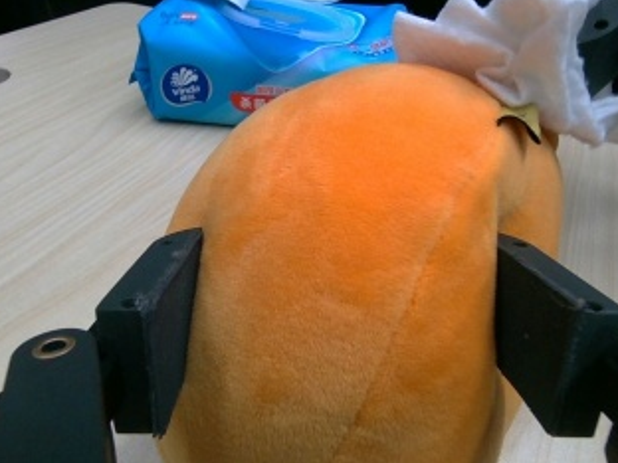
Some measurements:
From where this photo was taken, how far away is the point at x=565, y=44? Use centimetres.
About 9.4cm from the camera.
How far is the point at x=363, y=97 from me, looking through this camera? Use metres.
Somewhere near 0.088m.
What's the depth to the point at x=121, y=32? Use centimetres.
Close to 45.9cm.
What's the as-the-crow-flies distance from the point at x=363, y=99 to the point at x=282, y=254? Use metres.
approx 0.036m
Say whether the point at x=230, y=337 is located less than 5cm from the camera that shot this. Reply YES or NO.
NO
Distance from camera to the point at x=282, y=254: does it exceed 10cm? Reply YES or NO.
NO
